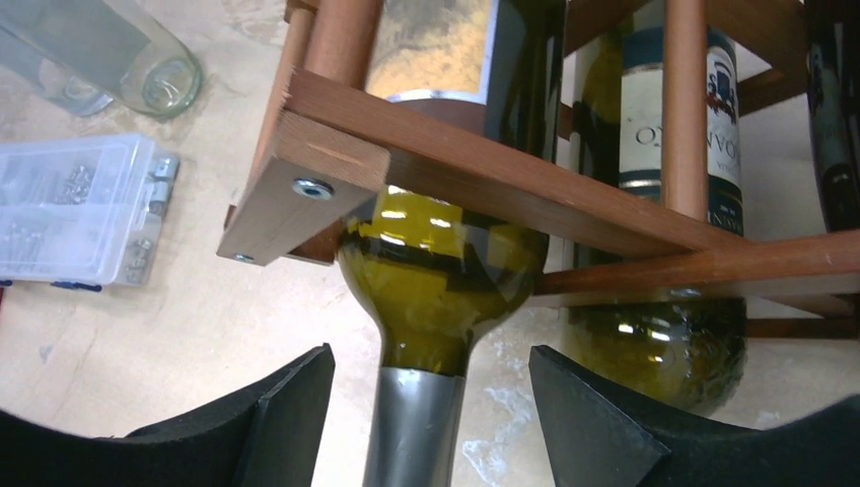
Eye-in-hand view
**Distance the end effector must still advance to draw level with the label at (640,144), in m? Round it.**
approximately 0.08 metres

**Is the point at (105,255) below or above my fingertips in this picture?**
above

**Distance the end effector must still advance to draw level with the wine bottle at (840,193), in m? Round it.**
approximately 0.02 metres

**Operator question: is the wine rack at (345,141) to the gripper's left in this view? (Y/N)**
Y

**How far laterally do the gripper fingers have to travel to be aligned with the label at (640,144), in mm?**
right: 86 millimetres

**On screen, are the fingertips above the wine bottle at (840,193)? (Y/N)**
N

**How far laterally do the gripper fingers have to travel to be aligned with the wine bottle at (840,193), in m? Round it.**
right: 0.12 metres

